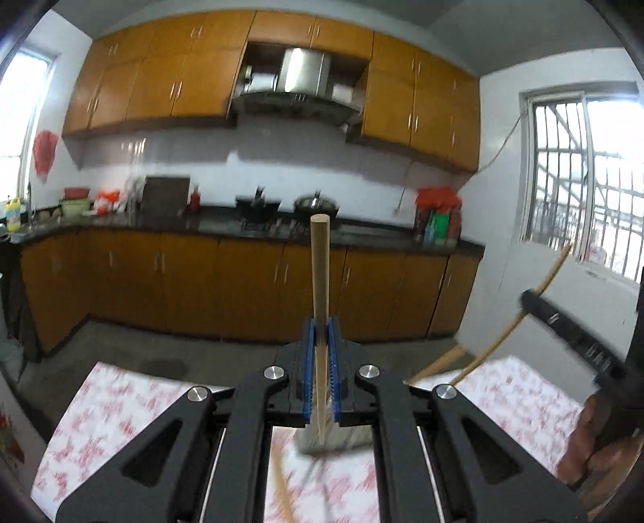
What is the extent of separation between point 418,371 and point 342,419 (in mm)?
1705

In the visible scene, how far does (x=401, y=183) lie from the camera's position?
2068 millimetres

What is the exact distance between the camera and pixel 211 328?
58.17 inches

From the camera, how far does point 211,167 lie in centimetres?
172.9

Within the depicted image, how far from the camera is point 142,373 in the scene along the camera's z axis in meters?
1.046

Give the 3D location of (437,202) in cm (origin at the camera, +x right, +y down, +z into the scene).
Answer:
(99.9, -50.7, 192.0)

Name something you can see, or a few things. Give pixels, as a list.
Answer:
- worktop (120, 402)

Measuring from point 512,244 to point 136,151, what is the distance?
3.128 metres

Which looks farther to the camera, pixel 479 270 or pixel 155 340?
pixel 479 270

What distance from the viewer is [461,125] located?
1631mm

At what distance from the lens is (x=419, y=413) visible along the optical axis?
0.211 feet

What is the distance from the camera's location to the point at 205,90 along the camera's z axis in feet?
4.031

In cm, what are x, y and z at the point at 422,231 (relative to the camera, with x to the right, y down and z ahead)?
(89.4, -26.0, 206.3)

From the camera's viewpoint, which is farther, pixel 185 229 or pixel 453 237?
pixel 453 237

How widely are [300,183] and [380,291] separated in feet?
3.383

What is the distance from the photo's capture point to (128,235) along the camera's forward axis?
120.1 cm

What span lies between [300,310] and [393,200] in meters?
1.266

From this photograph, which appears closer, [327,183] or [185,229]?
[185,229]
